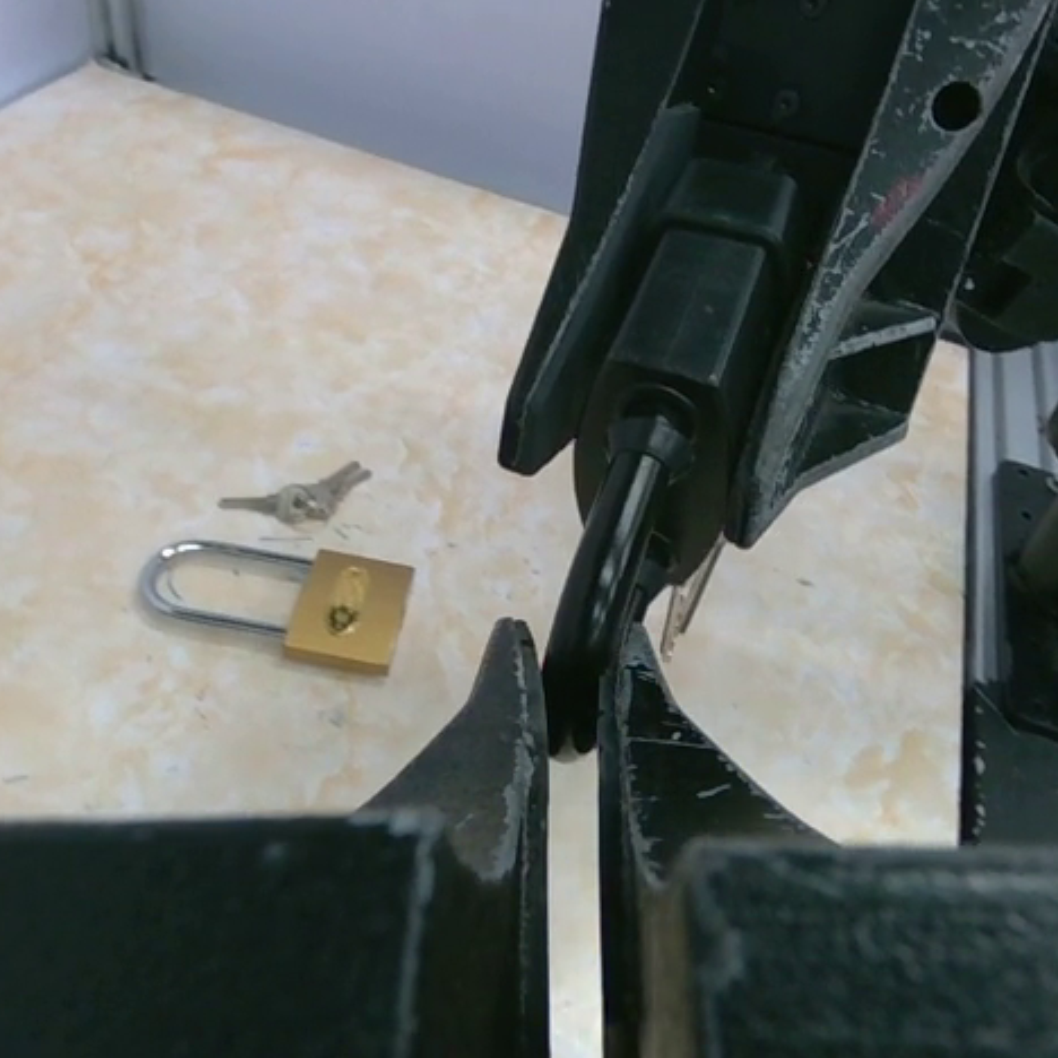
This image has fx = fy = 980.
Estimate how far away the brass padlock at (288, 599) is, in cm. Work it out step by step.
True size ≈ 11.8 cm
Edge pixels: (142, 570), (402, 622)
Apparent size = sqrt((402 - 142)^2 + (622 - 570)^2) = 265 px
Distance = focal length * true size / apparent size = 980 * 11.8 / 265 = 43.6 cm
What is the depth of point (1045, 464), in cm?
61.4
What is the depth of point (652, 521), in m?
0.134
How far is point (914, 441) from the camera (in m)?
0.609
